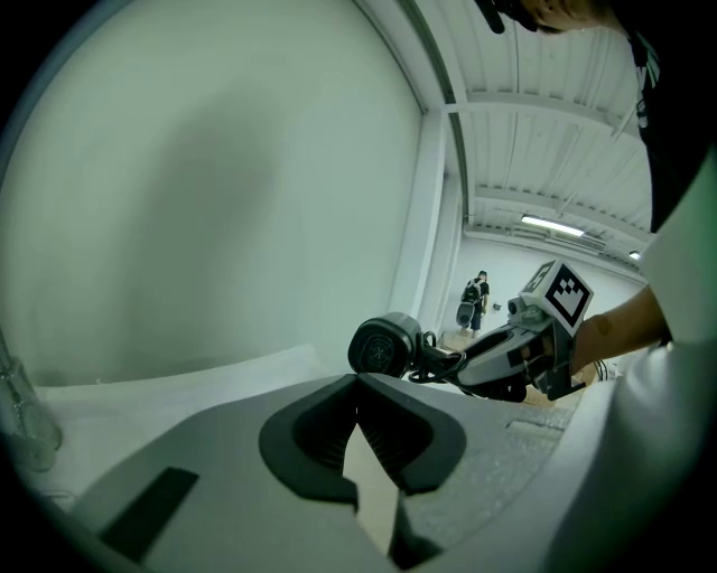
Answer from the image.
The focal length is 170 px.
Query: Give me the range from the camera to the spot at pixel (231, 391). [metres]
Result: 0.221 m
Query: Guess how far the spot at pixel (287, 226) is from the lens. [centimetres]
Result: 43.0 cm
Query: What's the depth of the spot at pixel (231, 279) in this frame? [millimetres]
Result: 337 mm
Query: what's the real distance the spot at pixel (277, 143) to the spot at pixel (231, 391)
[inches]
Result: 22.0 in
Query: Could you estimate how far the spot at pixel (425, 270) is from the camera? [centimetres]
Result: 114.1 cm
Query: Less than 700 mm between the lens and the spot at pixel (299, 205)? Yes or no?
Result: yes
